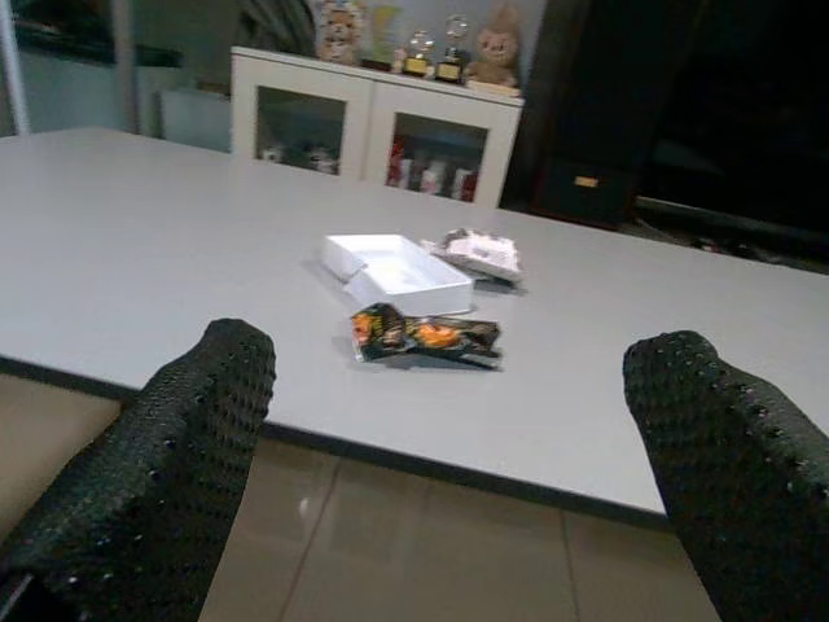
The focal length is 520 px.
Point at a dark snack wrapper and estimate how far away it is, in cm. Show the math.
Position in the image: (384, 331)
Edges: (353, 330), (496, 339)
Apparent size = sqrt((496 - 353)^2 + (339 - 330)^2) = 143 px
Real size ≈ 11.7 cm
Depth = focal length * real size / apparent size = 520 * 11.7 / 143 = 42.5 cm
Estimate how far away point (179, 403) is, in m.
0.069
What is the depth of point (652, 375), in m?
0.093
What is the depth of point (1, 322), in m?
0.369
